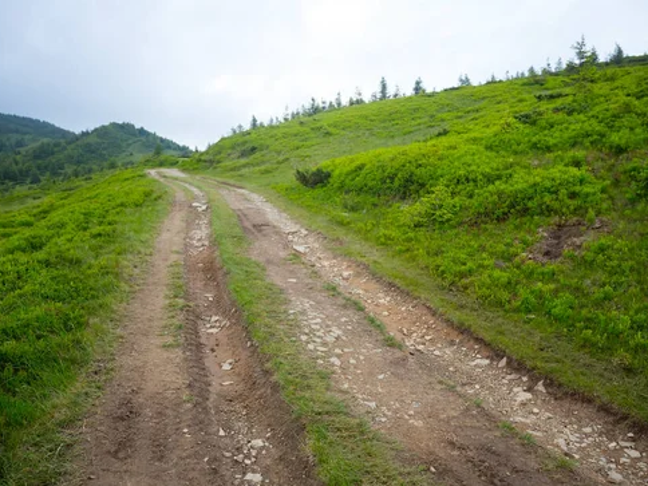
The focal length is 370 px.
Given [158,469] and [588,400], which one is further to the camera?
[588,400]

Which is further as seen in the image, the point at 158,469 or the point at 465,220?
the point at 465,220

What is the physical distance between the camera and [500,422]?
699cm

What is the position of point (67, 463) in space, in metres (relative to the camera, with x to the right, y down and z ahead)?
(-3.81, 3.28, 5.25)

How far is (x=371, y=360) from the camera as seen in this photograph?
8657 mm

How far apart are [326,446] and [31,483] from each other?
4.23 metres

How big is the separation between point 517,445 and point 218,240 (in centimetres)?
1343

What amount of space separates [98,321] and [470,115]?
41.4 metres

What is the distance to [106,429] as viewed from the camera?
237 inches

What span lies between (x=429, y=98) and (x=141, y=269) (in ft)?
225

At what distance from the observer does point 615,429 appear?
6.87 m

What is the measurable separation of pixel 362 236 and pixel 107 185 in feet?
138

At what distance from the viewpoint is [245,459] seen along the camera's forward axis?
230 inches

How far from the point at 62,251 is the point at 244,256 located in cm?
698

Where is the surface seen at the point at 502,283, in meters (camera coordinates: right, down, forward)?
(5.35, 1.21, 11.69)

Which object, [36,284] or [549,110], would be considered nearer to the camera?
[36,284]

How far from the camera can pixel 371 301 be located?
38.9 feet

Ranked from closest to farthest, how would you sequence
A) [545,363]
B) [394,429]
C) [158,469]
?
1. [158,469]
2. [394,429]
3. [545,363]

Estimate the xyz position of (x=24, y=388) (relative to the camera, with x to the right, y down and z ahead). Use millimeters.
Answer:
(-5607, 2732, 6551)

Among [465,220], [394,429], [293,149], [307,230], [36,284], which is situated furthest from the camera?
[293,149]

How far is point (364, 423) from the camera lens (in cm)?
657

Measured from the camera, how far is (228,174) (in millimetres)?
49503

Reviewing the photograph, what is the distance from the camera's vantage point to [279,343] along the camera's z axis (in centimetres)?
873
